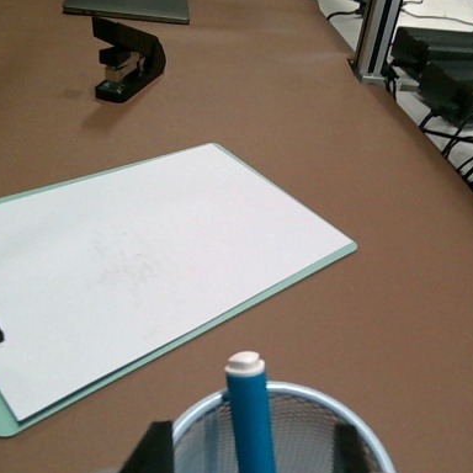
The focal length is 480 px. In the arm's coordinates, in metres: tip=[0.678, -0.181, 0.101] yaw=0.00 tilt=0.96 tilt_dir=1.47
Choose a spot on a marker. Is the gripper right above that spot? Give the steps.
Marker: at (256, 472)
Where the gripper would land: (251, 470)
Gap right in the picture ≈ 0.002 m
Gap up in the picture ≈ 0.000 m
Picture right, in the arm's axes = (cos(yaw), sin(yaw)) = (cos(0.00), sin(0.00)) = (1.000, 0.000)
Picture up, in the arm's axes = (-sin(yaw), cos(yaw)) = (0.000, 1.000)
Move = gap right * picture right + gap up * picture up = 0.002 * (1.000, 0.000) + 0.000 * (0.000, 1.000) = (0.002, 0.000) m
Goal = tip + move = (0.678, -0.181) + (0.002, 0.000) = (0.680, -0.181) m
Length of the move = sqrt(0.002^2 + 0.000^2) = 0.002 m
Lined up (within 0.02 m)? 0.002 < 0.02, so yes
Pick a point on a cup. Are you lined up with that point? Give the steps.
Cup: at (304, 407)
Where the gripper would land: (251, 470)
Gap right in the picture ≈ 0.021 m
Gap up in the picture ≈ 0.029 m
Picture right, in the arm's axes = (cos(yaw), sin(yaw)) = (cos(0.00), sin(0.00)) = (1.000, 0.000)
Picture up, in the arm's axes = (-sin(yaw), cos(yaw)) = (0.000, 1.000)
Move = gap right * picture right + gap up * picture up = 0.021 * (1.000, 0.000) + 0.029 * (0.000, 1.000) = (0.021, 0.029) m
Goal = tip + move = (0.678, -0.181) + (0.021, 0.029) = (0.699, -0.152) m
Length of the move = sqrt(0.021^2 + 0.029^2) = 0.036 m
Lined up (within 0.02 m)? 0.036 >= 0.02, so no
